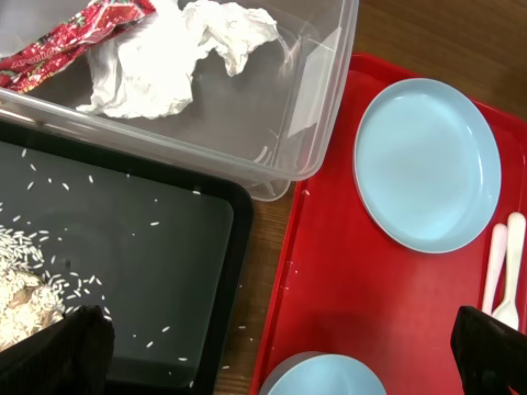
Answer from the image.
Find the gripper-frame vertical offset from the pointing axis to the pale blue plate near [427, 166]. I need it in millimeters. Move the gripper 68 mm down.
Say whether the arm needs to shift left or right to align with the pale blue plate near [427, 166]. Looks like right.
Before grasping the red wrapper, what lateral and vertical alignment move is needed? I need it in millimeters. I'd say 200 mm left and 41 mm up.
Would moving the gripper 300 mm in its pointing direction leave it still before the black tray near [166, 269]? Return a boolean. False
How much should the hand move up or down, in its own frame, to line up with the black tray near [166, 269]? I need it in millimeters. Shift 115 mm down.
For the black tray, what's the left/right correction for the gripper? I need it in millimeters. Estimate: 99 mm left.
